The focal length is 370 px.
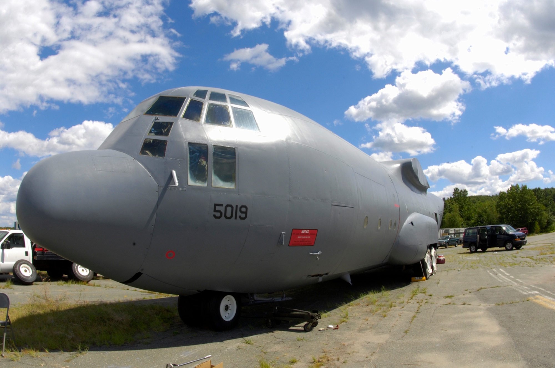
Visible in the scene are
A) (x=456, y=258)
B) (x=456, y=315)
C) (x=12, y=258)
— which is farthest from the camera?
(x=456, y=258)

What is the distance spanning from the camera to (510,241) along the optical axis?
3052cm

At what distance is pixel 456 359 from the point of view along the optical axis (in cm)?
542

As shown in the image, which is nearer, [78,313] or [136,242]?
[136,242]

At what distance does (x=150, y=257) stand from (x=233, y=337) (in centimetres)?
224

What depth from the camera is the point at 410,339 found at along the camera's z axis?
6.62 m

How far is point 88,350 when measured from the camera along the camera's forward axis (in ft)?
19.5

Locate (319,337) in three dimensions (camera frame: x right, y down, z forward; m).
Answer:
(0.80, 2.91, 6.93)

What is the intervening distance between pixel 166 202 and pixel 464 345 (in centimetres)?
537

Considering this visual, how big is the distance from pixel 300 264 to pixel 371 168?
14.9 ft

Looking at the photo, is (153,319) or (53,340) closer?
(53,340)

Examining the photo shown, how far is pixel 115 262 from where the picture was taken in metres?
5.59

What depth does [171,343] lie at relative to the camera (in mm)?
6441

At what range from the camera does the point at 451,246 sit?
169 ft

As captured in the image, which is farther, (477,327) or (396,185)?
(396,185)

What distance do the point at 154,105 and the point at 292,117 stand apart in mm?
2963

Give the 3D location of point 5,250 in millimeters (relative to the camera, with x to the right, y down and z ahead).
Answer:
(-11755, 2868, 15875)

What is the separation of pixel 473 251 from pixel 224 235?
32850 mm

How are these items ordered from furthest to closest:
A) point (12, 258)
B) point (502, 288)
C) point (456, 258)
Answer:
point (456, 258)
point (12, 258)
point (502, 288)

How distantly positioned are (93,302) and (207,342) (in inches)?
226

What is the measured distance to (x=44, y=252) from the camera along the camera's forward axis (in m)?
16.7

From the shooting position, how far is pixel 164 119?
641 cm

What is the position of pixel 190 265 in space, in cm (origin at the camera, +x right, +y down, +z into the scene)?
(-145, 136, 608)
